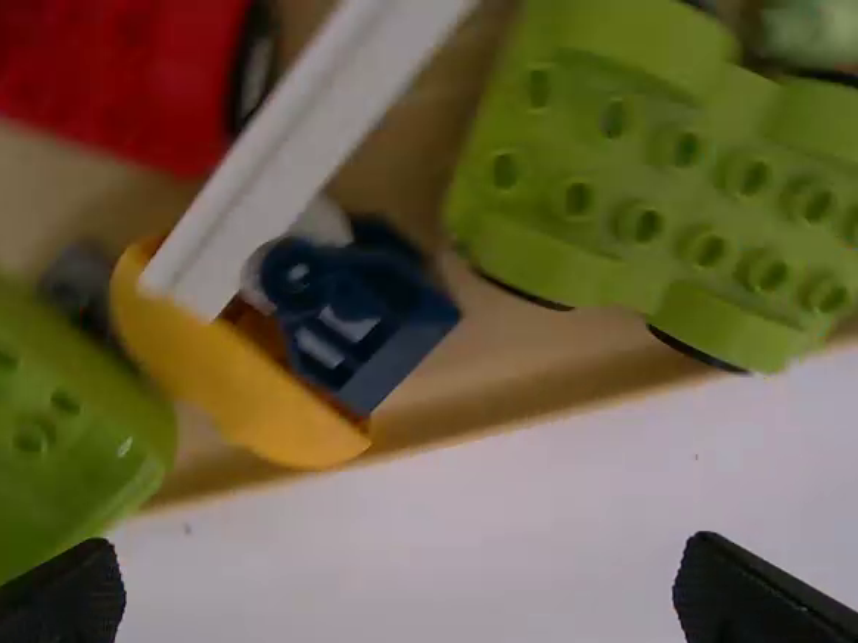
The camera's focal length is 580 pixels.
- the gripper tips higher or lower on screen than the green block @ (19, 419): lower
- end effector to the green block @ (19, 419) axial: 1.1 inches
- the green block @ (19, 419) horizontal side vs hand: left
